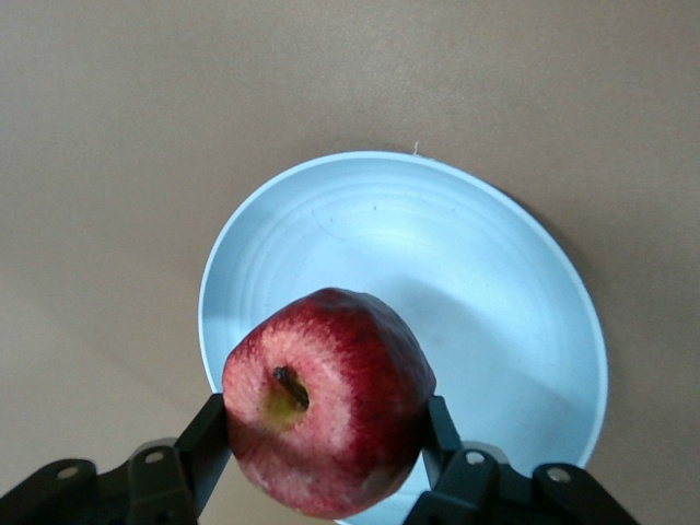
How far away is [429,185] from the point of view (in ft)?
0.61

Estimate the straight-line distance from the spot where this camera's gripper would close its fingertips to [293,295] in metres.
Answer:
0.09

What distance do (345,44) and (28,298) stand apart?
11.91 inches

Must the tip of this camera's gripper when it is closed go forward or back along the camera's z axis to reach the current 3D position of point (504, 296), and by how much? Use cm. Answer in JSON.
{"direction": "forward", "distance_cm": 2.6}

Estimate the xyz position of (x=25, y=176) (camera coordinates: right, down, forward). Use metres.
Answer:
(-0.227, -0.063, 0.291)

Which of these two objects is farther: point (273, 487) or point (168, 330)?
point (168, 330)

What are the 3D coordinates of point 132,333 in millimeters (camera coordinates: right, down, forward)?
(-151, 45, 289)

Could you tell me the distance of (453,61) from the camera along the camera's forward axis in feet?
0.59

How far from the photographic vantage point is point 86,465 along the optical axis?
106mm

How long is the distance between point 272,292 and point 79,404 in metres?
0.22

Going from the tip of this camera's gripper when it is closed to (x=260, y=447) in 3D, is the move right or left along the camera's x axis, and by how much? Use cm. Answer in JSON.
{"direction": "left", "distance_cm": 1.8}

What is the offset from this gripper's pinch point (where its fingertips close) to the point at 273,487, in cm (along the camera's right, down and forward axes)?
(-1.4, 0.4, -3.8)

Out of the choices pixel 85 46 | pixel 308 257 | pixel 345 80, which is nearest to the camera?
pixel 345 80

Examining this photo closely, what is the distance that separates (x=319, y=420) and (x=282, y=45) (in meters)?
0.17

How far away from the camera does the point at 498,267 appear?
0.19 meters

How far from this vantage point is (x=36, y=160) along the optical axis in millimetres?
283

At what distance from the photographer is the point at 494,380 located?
0.20 m

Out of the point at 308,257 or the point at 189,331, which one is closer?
the point at 308,257

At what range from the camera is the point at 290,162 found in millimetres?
218

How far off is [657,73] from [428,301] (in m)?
0.13

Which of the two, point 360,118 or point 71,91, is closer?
point 360,118

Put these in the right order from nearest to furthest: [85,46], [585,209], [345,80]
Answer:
[585,209] < [345,80] < [85,46]

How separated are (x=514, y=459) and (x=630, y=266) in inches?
4.05

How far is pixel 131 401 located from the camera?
30.7cm

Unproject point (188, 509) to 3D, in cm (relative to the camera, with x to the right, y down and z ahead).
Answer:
(-3.3, 4.9, 8.5)

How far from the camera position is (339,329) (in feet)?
0.43

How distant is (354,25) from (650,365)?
0.653 ft
